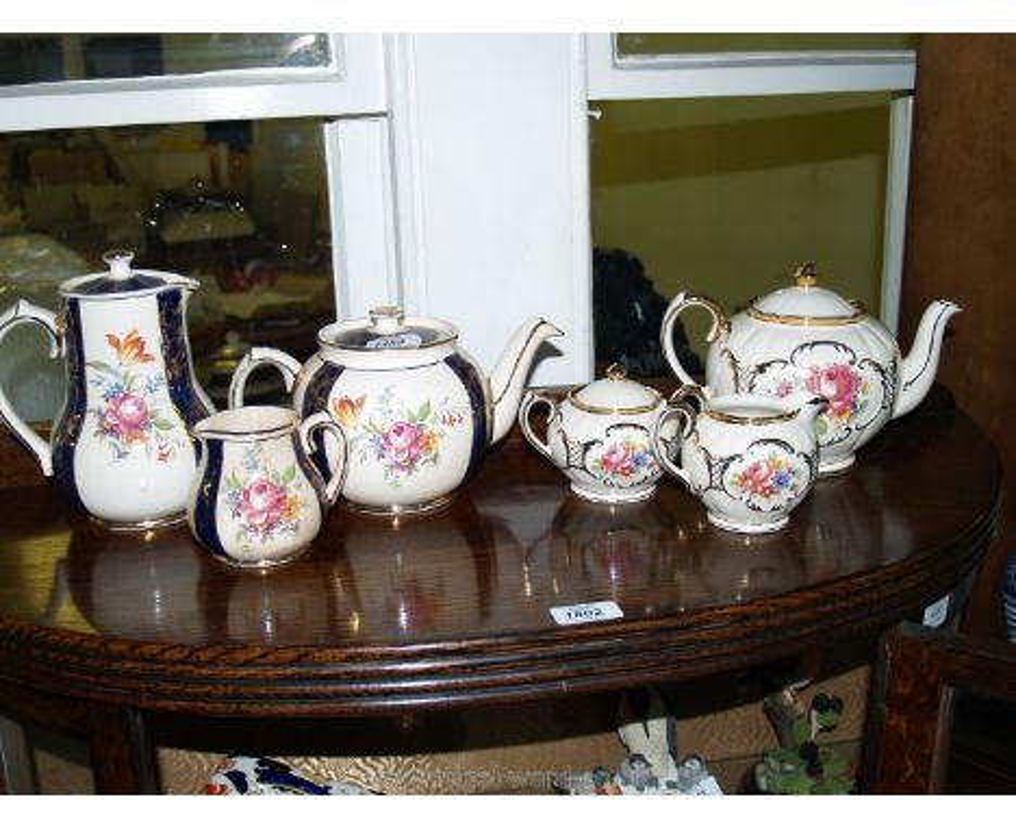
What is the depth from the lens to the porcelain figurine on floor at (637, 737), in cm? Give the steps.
Edges: (552, 784), (720, 785)
Actual size parallel to the image plane ≈ 16.8 cm
Size in pixels = √((720 − 552)² + (785 − 784)²) = 168 px
Focal length ≈ 1220 px
Distance = focal length × actual size ÷ size in pixels = 1220 × 16.8 ÷ 168 = 122.0 cm
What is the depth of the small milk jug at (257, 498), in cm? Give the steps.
Edges: (267, 405), (267, 569)
Actual size parallel to the image plane ≈ 11.8 cm
Size in pixels = 569 − 405 = 164 px
Distance = focal length × actual size ÷ size in pixels = 1220 × 11.8 ÷ 164 = 87.8 cm
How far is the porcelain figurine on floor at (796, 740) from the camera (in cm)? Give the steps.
Edges: (793, 687), (794, 795)
Actual size parallel to the image plane ≈ 10.7 cm
Size in pixels = √((794 − 793)² + (795 − 687)²) = 108 px
Distance = focal length × actual size ÷ size in pixels = 1220 × 10.7 ÷ 108 = 120.9 cm
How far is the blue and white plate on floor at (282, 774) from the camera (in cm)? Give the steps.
Edges: (203, 790), (380, 792)
Actual size parallel to the image plane ≈ 16.1 cm
Size in pixels = √((380 − 203)² + (792 − 790)²) = 177 px
Distance = focal length × actual size ÷ size in pixels = 1220 × 16.1 ÷ 177 = 111.0 cm
